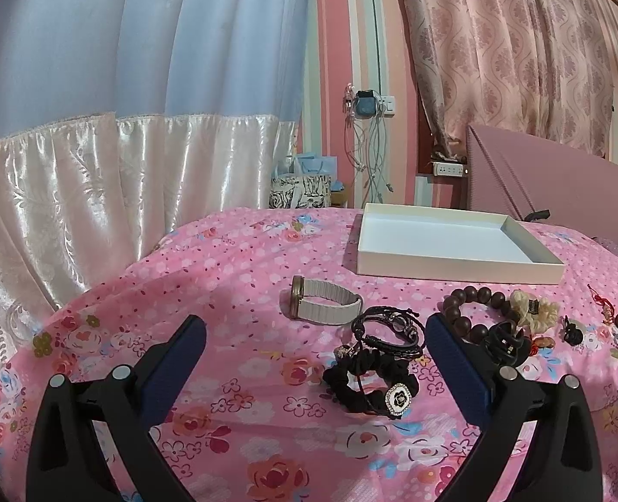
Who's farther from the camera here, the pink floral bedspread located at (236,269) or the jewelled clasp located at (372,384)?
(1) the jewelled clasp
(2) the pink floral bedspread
2
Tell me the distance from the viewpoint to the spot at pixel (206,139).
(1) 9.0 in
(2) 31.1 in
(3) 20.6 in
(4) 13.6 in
3
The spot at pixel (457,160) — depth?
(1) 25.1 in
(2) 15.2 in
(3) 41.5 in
3
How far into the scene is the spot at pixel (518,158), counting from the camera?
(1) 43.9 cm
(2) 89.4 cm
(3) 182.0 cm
2
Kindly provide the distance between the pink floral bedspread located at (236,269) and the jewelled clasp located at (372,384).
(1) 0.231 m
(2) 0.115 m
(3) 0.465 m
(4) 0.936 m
1
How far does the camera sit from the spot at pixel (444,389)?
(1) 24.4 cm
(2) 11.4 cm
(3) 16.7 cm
3
